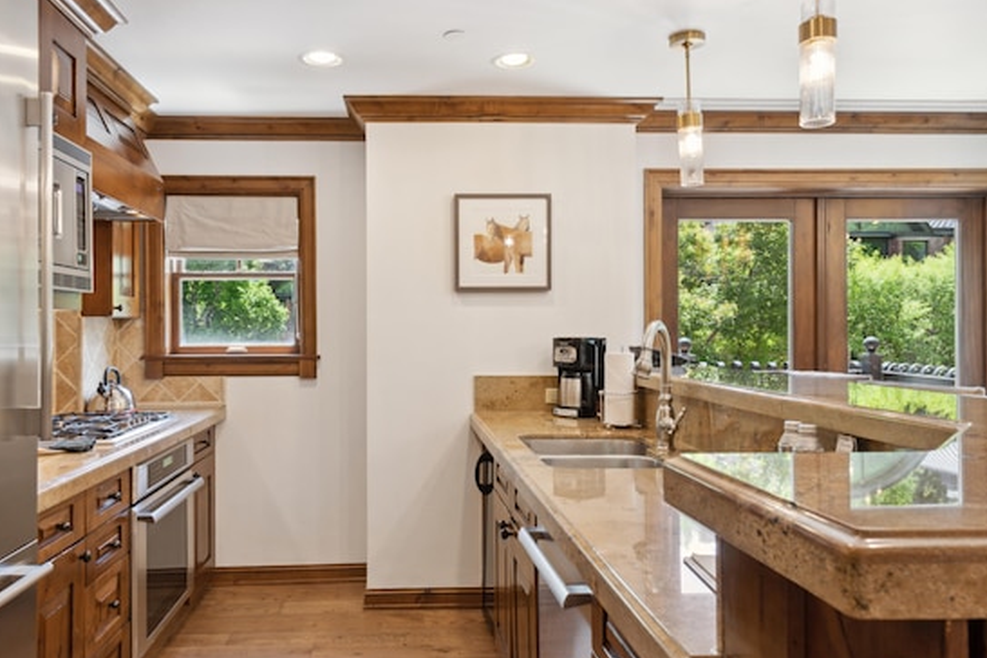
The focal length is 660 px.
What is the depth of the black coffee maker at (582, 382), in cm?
304.1
